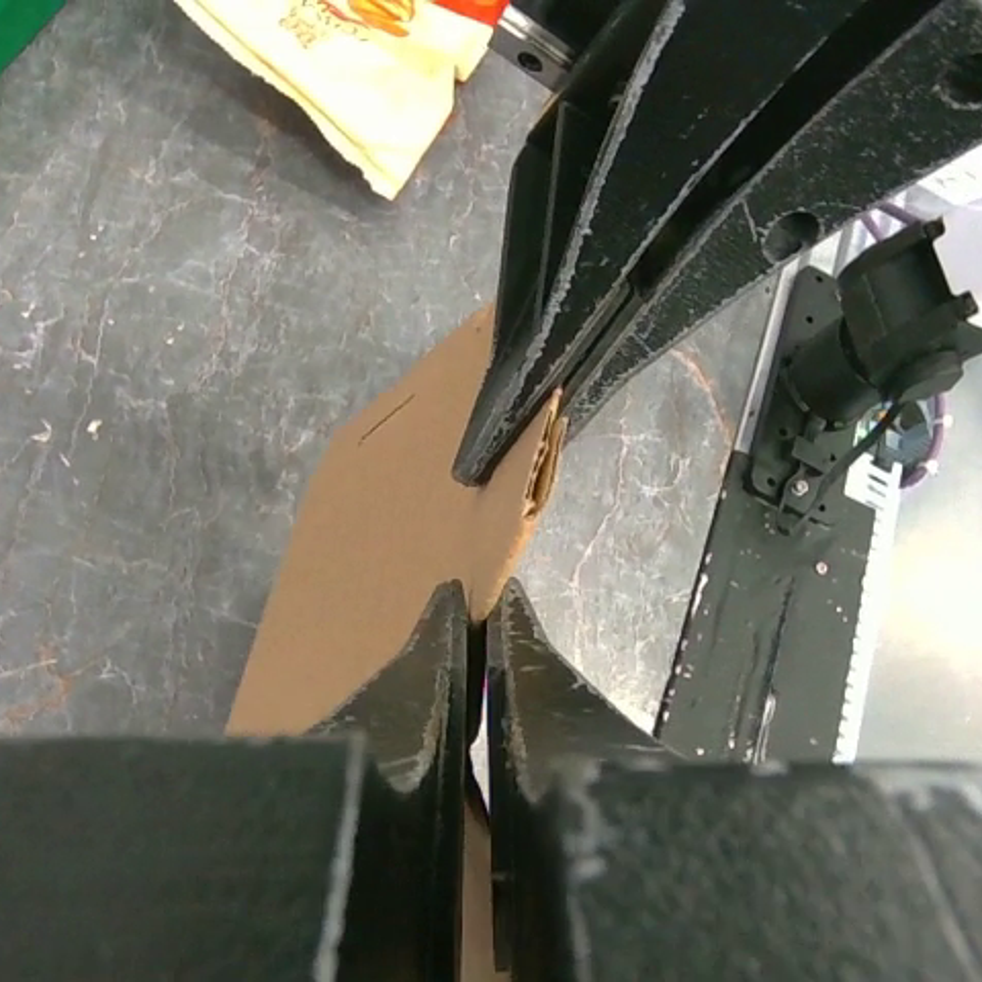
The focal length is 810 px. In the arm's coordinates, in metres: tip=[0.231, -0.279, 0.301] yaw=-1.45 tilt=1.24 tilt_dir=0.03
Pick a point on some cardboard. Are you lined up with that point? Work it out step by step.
Cardboard: pixel (387, 526)
Going straight down, the gripper lands at: (345, 725)
Gap right in the picture ≈ -0.007 m, after correcting for the viewing angle (in raw pixels, the point is right of the landing spot)
Gap up in the picture ≈ 0.040 m
Picture right, in the arm's axes = (cos(yaw), sin(yaw)) = (cos(-1.45), sin(-1.45)) = (0.121, -0.993)
Picture up, in the arm's axes = (-sin(yaw), cos(yaw)) = (0.993, 0.121)
Move = gap right · picture right + gap up · picture up = -0.007 · (0.121, -0.993) + 0.040 · (0.993, 0.121) = (0.039, 0.012) m
Goal = tip + move = (0.231, -0.279) + (0.039, 0.012) = (0.270, -0.267) m
Length of the move = √(0.039² + 0.012²) = 0.041 m
Lined up (within 0.02 m)? 0.041 ≥ 0.02, so no
